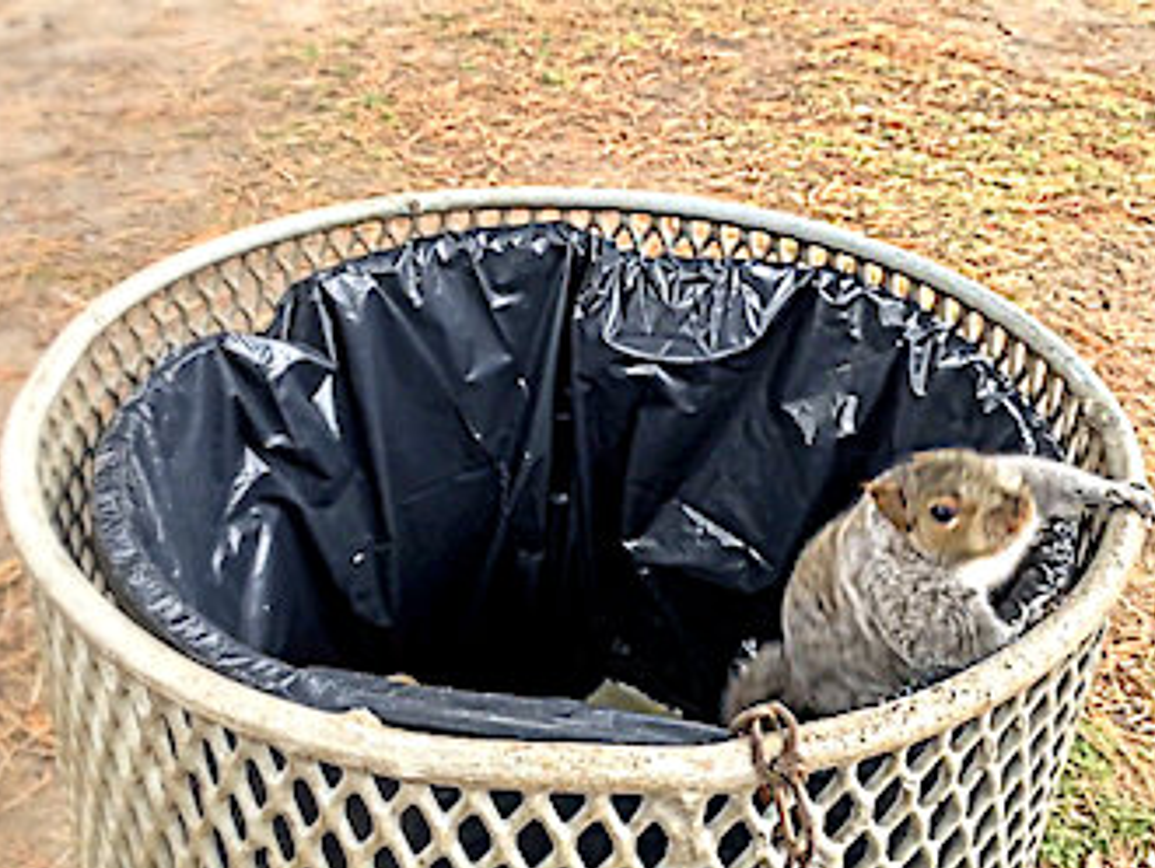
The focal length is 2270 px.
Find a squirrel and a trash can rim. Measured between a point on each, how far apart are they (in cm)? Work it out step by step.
Squirrel: at (915, 579), depth ~ 112.9 cm
Trash can rim: at (547, 757), depth ~ 94.3 cm
Offset in the image plane ~ 19.7 cm
Depth offset = 112.9 - 94.3 = 18.6 cm
Total distance = sqrt(offset in the image plane**2 + depth offset**2) = sqrt(19.7**2 + 18.6**2) = 27.1 cm
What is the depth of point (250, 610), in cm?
129.4
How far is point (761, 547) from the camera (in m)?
1.434
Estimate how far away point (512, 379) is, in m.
1.432
